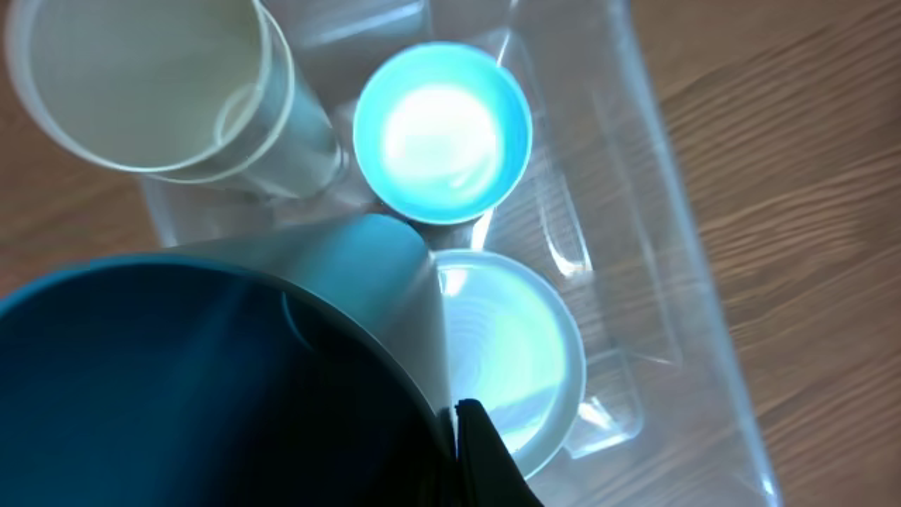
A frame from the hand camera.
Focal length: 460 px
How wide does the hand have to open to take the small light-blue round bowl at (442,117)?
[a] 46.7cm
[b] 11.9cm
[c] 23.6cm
b
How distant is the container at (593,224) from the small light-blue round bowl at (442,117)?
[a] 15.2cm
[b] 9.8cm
a
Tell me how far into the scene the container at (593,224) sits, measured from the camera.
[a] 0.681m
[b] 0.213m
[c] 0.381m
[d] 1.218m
c
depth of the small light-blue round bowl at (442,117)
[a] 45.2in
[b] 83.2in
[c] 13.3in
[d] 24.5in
c
